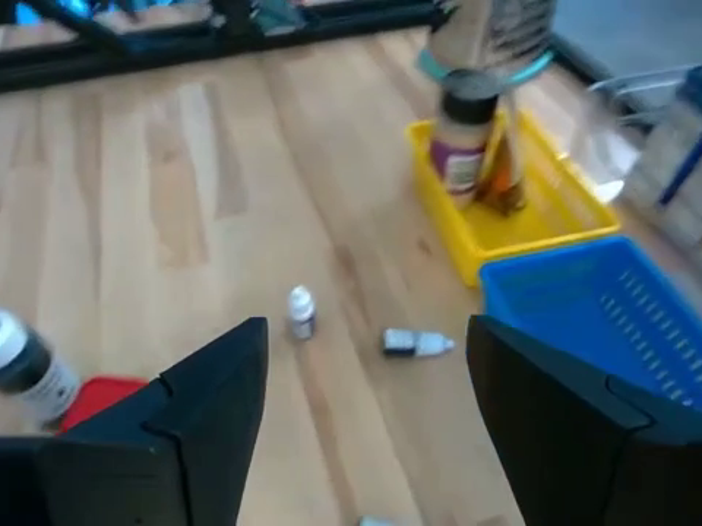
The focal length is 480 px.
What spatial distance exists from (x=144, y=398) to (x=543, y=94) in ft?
1.897

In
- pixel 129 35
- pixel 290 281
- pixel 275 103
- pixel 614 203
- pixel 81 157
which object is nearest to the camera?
pixel 290 281

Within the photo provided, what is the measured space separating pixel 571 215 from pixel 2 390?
395 millimetres

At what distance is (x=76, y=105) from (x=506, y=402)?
1.921ft

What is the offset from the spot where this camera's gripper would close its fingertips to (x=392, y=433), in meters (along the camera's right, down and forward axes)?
(0.019, 0.088, 0.188)

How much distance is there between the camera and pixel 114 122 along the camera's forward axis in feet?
1.652

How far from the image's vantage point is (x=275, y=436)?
0.966ft

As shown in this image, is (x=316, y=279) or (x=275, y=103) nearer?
(x=316, y=279)

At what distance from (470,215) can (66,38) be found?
562mm

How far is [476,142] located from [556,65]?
0.318 m

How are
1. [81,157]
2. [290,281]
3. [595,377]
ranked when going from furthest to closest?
[81,157]
[290,281]
[595,377]

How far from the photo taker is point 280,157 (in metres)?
0.467

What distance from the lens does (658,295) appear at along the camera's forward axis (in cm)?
30.6

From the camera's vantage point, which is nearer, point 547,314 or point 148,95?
point 547,314

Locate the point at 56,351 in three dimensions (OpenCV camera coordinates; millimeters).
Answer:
(-209, 63, 327)

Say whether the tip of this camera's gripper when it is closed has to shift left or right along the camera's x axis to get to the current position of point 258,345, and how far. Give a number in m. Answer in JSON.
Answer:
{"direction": "left", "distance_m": 0.025}

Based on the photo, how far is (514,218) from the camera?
1.352ft

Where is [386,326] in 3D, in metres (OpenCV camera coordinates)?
(0.026, 0.046, 0.347)

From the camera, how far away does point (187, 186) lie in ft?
1.439

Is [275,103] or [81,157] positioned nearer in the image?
[81,157]

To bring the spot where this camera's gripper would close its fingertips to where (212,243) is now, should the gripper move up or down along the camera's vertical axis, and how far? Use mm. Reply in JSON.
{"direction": "up", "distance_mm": 35}

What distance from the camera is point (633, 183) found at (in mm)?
412

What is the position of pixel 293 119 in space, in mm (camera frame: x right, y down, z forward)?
(-62, -155, 509)

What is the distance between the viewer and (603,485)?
0.206ft

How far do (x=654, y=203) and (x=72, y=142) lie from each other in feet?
1.807

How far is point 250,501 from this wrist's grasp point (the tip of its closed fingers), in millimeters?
210

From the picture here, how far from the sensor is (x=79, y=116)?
0.509 meters
